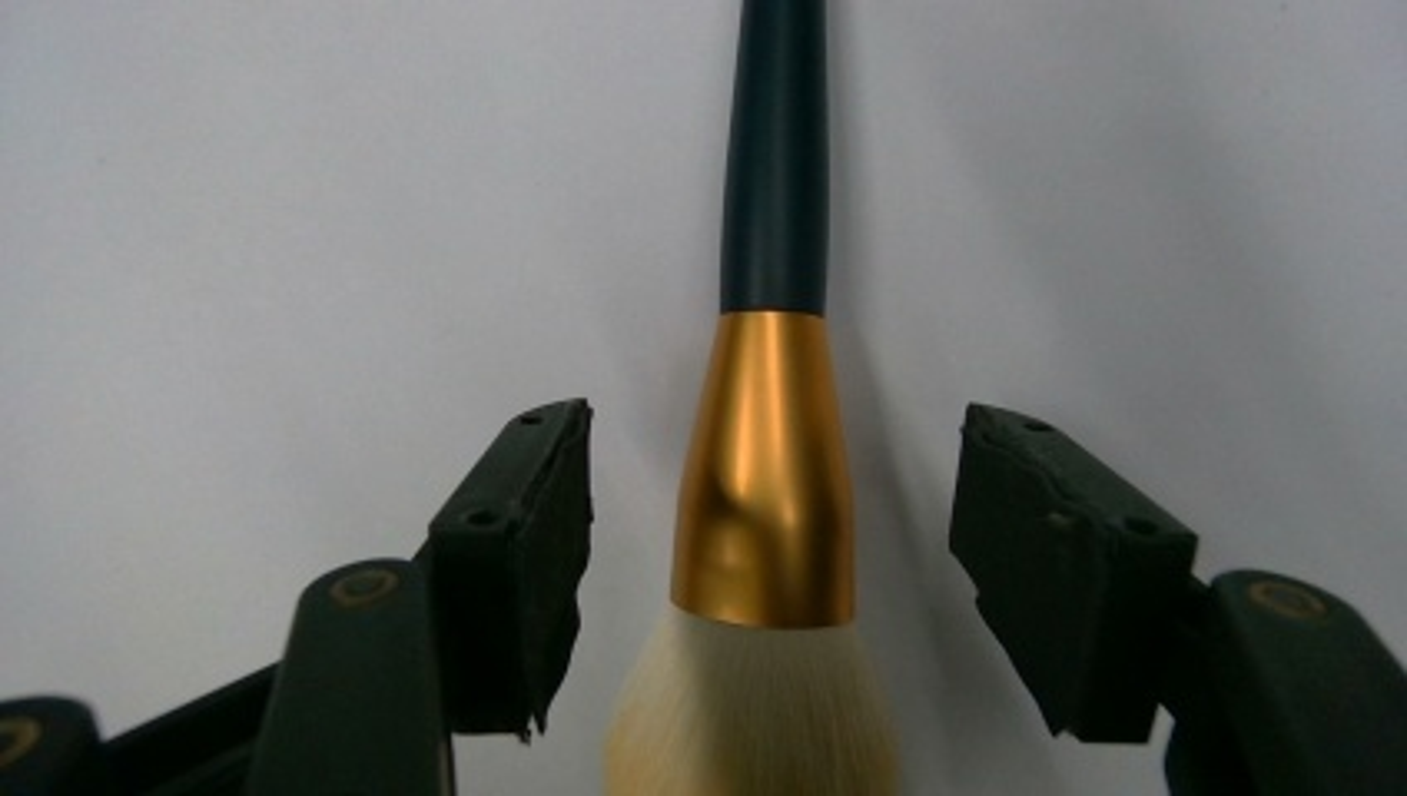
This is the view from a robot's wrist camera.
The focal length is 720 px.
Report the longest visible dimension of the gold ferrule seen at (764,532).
5cm

